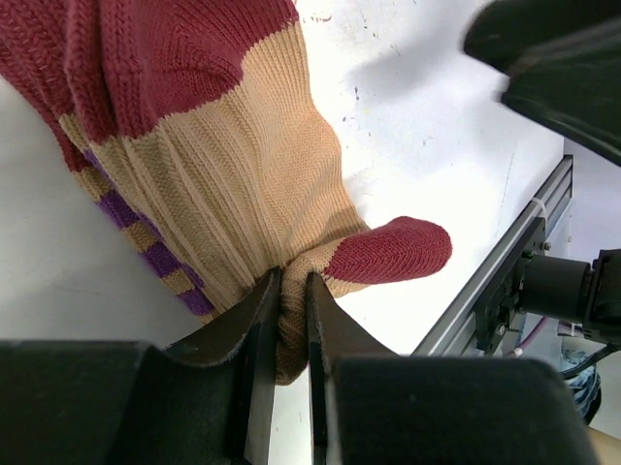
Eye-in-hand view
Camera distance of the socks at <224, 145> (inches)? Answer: Somewhere near 4.7 inches.
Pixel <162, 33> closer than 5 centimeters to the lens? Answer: no
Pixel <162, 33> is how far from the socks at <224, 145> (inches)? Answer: Somewhere around 1.4 inches.
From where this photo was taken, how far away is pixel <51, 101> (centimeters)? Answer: Roughly 8.9 centimeters.
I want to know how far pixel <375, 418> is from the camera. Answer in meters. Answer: Maybe 0.030 meters.
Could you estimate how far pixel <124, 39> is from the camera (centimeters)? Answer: Somewhere near 8.9 centimeters.
